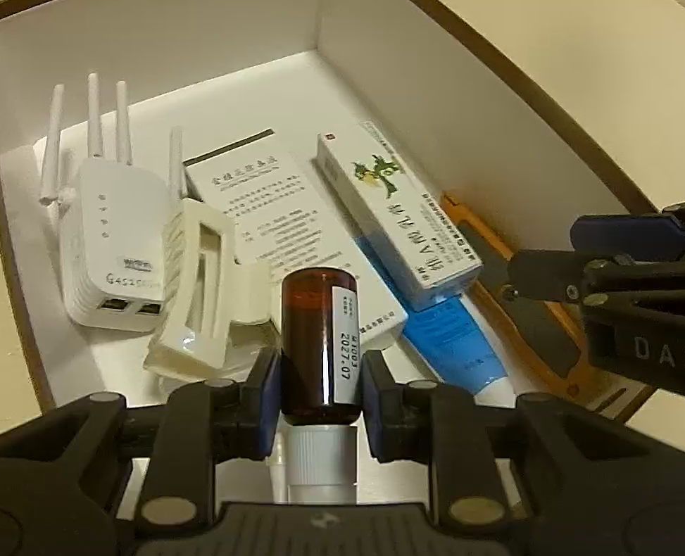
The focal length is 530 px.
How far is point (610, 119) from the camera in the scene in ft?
1.386

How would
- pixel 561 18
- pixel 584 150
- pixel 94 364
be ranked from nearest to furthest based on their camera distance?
pixel 584 150
pixel 94 364
pixel 561 18

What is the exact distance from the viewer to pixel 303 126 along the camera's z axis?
357 mm

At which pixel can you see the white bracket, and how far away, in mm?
(198, 293), 230 mm

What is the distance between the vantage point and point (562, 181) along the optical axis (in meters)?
0.243

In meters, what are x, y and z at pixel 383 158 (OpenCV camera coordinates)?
(0.025, -0.072, 0.312)

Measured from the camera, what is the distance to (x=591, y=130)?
0.408 metres

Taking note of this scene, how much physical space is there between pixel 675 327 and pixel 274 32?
1.157 ft

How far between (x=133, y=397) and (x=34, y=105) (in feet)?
0.683

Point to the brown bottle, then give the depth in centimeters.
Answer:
(317,343), 14.3 centimeters

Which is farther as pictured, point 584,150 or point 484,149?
point 484,149

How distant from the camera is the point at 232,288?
24.0 centimetres

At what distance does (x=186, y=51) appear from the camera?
335 mm

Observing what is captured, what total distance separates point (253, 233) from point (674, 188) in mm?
364

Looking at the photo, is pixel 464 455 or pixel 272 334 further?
pixel 272 334

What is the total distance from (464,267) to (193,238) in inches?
5.46

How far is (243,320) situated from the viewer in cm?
23.3

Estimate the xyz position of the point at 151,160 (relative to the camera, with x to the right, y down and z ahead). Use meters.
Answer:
(-0.127, -0.076, 0.325)

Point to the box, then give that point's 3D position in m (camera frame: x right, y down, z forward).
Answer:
[212,19], at (-0.090, -0.178, 0.325)

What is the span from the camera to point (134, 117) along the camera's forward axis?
0.341m
